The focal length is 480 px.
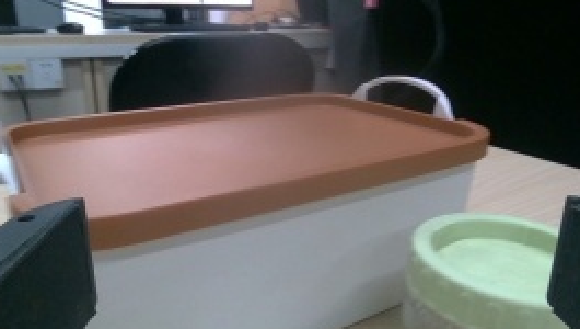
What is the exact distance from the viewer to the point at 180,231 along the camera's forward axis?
175mm

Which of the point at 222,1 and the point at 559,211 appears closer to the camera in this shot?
the point at 559,211

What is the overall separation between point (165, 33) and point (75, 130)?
133.5 cm

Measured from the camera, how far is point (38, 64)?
4.386 ft

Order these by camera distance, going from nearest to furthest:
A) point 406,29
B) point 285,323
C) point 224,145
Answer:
point 285,323, point 224,145, point 406,29

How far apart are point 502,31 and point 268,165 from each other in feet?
4.428

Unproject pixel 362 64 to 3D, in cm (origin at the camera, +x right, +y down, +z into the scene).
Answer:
(23.2, -32.1, 156.0)

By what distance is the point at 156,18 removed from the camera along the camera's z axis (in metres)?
1.893

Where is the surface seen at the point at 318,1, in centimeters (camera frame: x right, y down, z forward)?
(12.7, -74.2, 219.9)

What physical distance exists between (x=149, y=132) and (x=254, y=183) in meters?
0.137

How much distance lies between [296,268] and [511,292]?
0.305 feet

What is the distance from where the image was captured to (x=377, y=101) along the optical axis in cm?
162.7

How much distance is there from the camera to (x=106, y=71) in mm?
1455

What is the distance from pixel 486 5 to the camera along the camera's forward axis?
4.636 feet

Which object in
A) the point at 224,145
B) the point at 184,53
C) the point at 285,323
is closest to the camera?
the point at 285,323

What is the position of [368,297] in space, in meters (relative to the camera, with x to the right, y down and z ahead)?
(0.043, 0.074, 0.263)

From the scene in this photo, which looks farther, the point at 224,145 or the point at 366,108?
the point at 366,108

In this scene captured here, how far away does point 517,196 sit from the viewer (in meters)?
0.465

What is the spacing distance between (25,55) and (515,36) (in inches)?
53.84

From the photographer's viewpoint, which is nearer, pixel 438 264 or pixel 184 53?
pixel 438 264

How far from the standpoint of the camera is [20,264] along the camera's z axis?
0.219 ft

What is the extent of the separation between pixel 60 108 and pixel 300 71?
2.650ft

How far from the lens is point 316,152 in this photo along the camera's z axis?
262 mm
